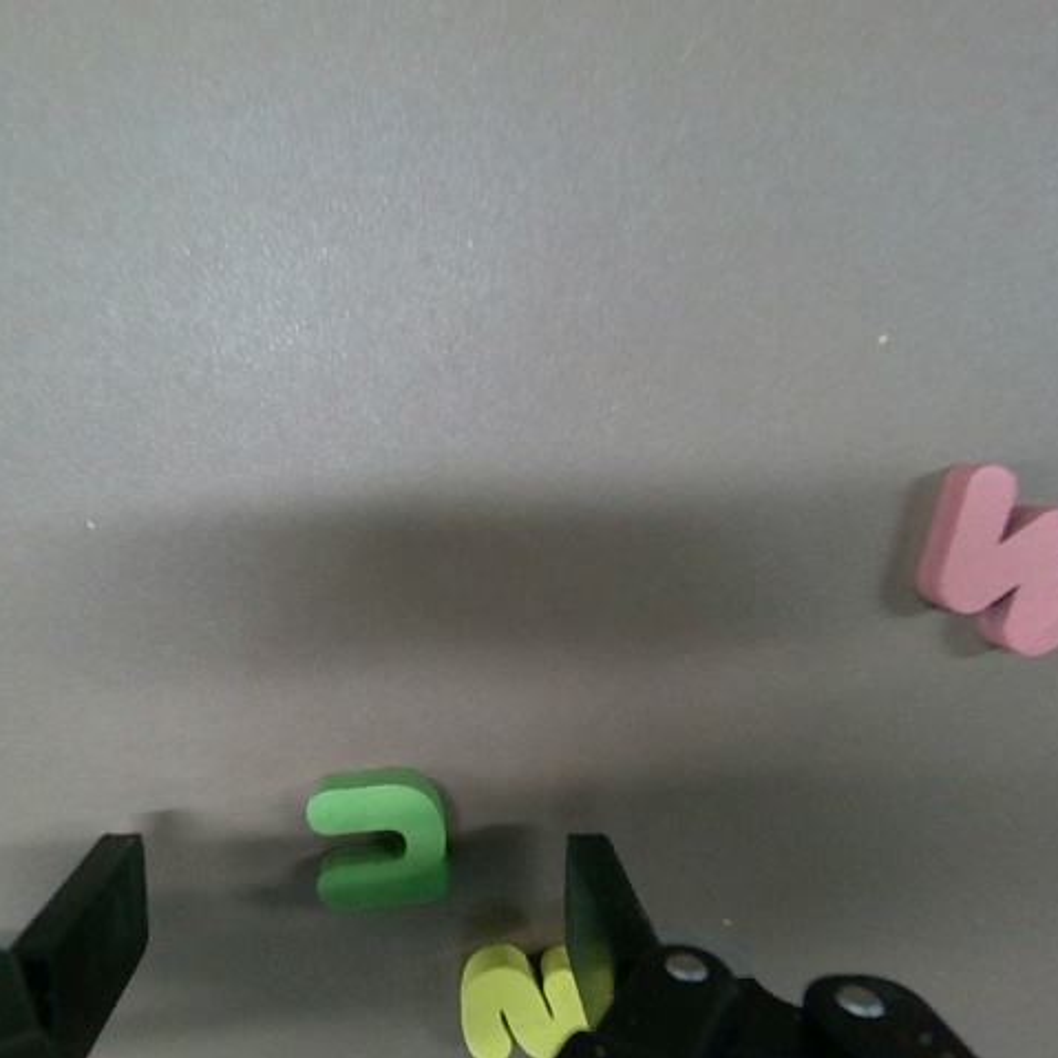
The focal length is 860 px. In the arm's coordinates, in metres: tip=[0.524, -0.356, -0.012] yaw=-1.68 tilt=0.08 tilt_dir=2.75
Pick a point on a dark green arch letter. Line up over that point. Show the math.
Dark green arch letter: pixel (425, 836)
Where the gripper would land: (355, 863)
Gap right in the picture ≈ 0.014 m
Gap up in the picture ≈ 0.011 m
Picture right, in the arm's axes = (cos(yaw), sin(yaw)) = (cos(-1.68), sin(-1.68)) = (-0.109, -0.994)
Picture up, in the arm's axes = (-sin(yaw), cos(yaw)) = (0.994, -0.109)
Move = gap right × picture right + gap up × picture up = 0.014 × (-0.109, -0.994) + 0.011 × (0.994, -0.109) = (0.009, -0.015) m
New position = tip + move = (0.524, -0.356) + (0.009, -0.015) = (0.533, -0.371) m
Length of the move = √(0.009² + (-0.015)²) = 0.017 m
Lined up before the move (within 0.02 m)? 0.017 < 0.02, so yes
